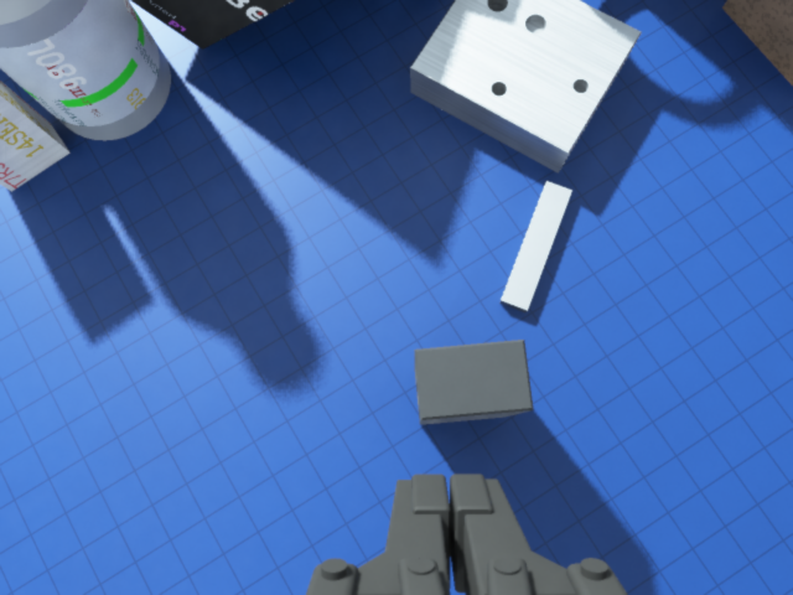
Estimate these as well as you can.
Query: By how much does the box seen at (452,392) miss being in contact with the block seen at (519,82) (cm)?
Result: 10 centimetres.
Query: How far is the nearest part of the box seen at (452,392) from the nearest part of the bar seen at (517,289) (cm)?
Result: 3 centimetres.
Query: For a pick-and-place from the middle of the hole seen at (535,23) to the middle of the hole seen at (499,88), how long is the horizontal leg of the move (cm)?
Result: 4 centimetres.
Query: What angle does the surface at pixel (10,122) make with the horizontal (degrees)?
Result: 90 degrees.
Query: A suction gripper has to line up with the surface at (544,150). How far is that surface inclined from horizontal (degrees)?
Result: 90 degrees.
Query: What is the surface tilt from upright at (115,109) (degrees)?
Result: 0 degrees.
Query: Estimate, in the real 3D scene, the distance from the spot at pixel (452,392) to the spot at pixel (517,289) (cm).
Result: 9 centimetres.
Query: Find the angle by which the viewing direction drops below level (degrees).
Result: 78 degrees.
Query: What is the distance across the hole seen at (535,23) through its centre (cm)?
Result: 1 centimetre.
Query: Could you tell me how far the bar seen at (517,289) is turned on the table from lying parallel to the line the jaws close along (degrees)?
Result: 68 degrees.
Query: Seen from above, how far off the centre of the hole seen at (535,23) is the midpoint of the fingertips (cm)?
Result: 21 centimetres.
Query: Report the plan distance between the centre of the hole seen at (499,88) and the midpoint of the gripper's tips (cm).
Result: 17 centimetres.
